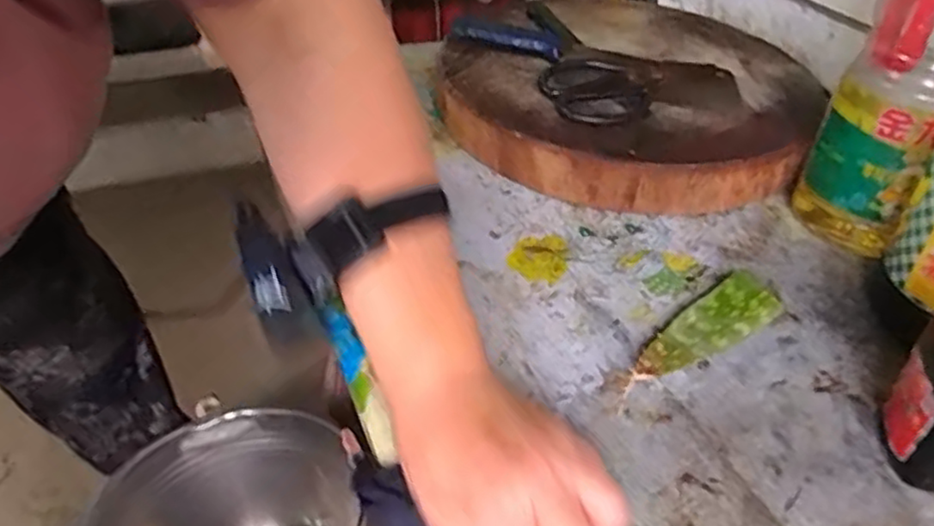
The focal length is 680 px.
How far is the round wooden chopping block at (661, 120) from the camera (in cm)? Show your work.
Opposite edges: (437, 54), (814, 138)
True size ≈ 38.7 cm
Size in the image = sqrt((814 - 437)^2 + (138 - 54)^2) = 386 px
Distance from the camera = focal length * true size / size in the image = 680 * 38.7 / 386 = 68.2 cm
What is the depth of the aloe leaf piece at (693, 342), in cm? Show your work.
Opposite edges: (622, 399), (778, 295)
True size ≈ 12.6 cm
Size in the image = sqrt((778 - 622)^2 + (399 - 295)^2) = 187 px
Distance from the camera = focal length * true size / size in the image = 680 * 12.6 / 187 = 45.8 cm
